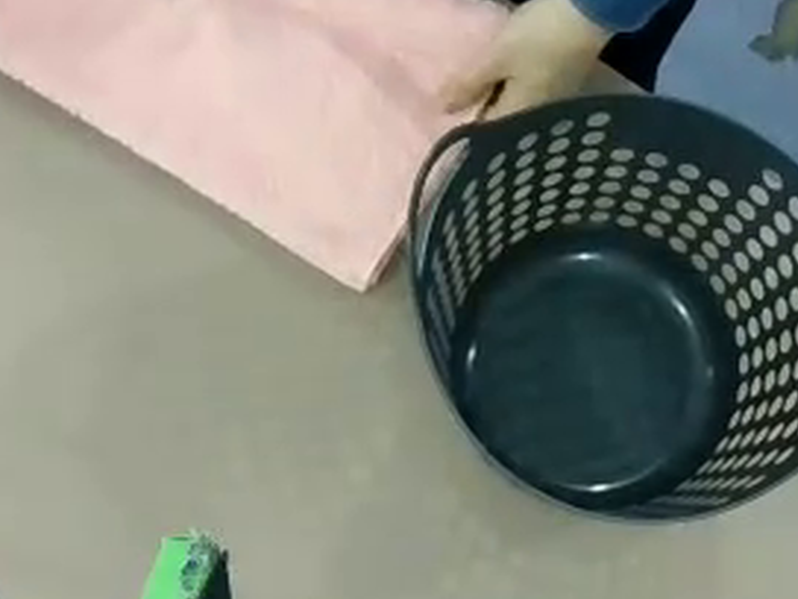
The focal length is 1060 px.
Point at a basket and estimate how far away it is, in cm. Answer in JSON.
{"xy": [643, 298], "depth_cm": 76.2}
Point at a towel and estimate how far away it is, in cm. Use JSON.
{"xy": [253, 54], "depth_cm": 76.3}
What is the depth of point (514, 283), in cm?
75.4
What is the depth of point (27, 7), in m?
0.751
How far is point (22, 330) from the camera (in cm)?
72.7
